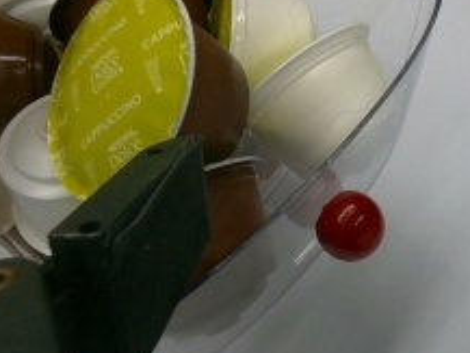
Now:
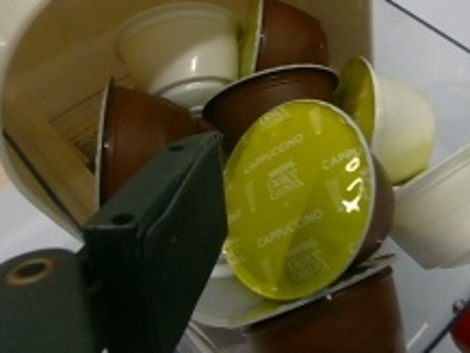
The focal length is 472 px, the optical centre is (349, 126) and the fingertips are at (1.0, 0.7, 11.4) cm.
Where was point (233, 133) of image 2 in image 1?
[68, 36]
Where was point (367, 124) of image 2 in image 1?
[226, 23]
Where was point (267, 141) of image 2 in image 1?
[94, 34]
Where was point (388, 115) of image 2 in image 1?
[253, 14]
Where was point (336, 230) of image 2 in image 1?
[155, 114]
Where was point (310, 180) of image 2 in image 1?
[130, 64]
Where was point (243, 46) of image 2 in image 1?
out of view
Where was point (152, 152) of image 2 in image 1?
out of view
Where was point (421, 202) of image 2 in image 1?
[284, 99]
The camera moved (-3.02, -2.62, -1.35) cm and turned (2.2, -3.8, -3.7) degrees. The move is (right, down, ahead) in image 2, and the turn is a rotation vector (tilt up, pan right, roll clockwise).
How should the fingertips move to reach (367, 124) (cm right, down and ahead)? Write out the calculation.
In image 1: (226, 23)
Lens distortion: small
Corrected for the turn = (226, 23) rotated by (-2.2, 3.8, 3.7) degrees = (266, 37)
Shift in x = 266 - 367 = -101 px
Pixels from centre = 266 - 349 = -83 px
Depth = (focal length · move right - pixels from centre · move ahead) / shift = (472 · (-3.02) - (-83) · (-1.35)) / (-101) = (-1425.44 - 112.05) / (-101) = -1537.49 / (-101) = 15.2 cm
Right of the camera = (x - centre x) · depth / focal length = (367 - 349) · 15.2 / 472 = 0.6 cm
Down from the camera = (y - centre y) · depth / focal length = (124 - 126) · 15.2 / 472 = -0.1 cm
From the fingertips = (right, down, depth) - fingertips = (0.6, -0.1, 15.2) - (1.0, 0.7, 11.4) = (-0.4, -0.8, 3.8) cm
Would closing now pinch that exact spot? no
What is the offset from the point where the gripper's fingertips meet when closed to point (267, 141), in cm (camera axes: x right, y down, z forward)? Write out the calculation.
In image 1: (94, 34)
Lens distortion: small
Corrected for the turn = (94, 34) rotated by (-2.2, 3.8, 3.7) degrees = (140, 41)
Shift in x = 140 - 267 = -127 px
Pixels from centre = 140 - 349 = -209 px
Depth = (focal length · move right - pixels from centre · move ahead) / shift = (472 · (-3.02) - (-209) · (-1.35)) / (-127) = (-1425.44 - 282.15) / (-127) = -1707.59 / (-127) = 13.4 cm
Right of the camera = (x - centre x) · depth / focal length = (267 - 349) · 13.4 / 472 = -2.3 cm
Down from the camera = (y - centre y) · depth / focal length = (141 - 126) · 13.4 / 472 = 0.4 cm
From the fingertips = (right, down, depth) - fingertips = (-2.3, 0.4, 13.4) - (1.0, 0.7, 11.4) = (-3.3, -0.3, 2.0) cm
Would closing now pinch that exact spot? no
